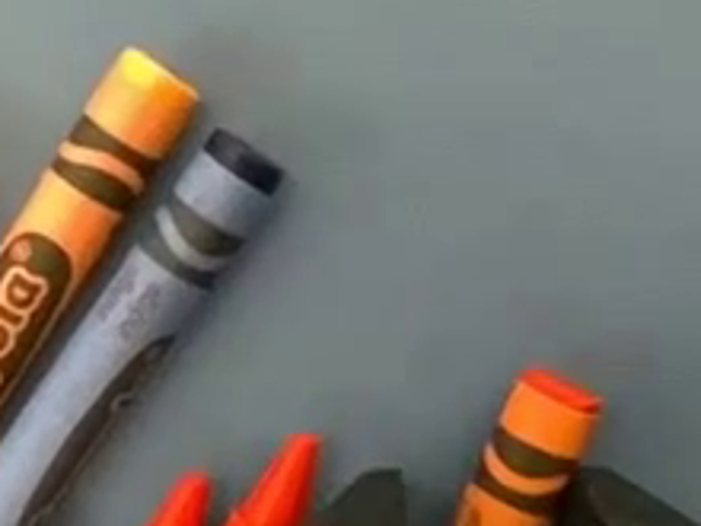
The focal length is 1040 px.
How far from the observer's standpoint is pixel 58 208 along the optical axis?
0.332 feet

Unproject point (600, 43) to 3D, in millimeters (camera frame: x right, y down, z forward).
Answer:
(24, -21, 99)

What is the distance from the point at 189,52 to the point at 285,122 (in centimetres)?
1.2

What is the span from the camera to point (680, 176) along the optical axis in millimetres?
99

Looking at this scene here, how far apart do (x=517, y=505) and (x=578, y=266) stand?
2.4 centimetres

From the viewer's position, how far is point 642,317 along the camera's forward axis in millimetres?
100

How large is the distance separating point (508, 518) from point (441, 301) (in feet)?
0.073

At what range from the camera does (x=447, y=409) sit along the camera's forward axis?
104 mm

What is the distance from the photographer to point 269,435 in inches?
4.18

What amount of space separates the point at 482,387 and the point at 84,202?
0.043 meters

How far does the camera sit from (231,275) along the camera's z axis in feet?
0.346

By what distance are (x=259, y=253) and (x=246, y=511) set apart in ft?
0.085

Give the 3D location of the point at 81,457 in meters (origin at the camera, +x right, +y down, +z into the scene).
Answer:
(-0.027, 0.020, 0.107)

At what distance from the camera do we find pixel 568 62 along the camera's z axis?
0.100 meters

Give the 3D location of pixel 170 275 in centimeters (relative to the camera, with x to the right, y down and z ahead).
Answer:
(-1.7, 0.1, 10.1)

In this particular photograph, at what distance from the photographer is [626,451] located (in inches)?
4.00

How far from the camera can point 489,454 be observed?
100 mm

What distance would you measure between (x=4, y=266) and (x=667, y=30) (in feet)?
0.221
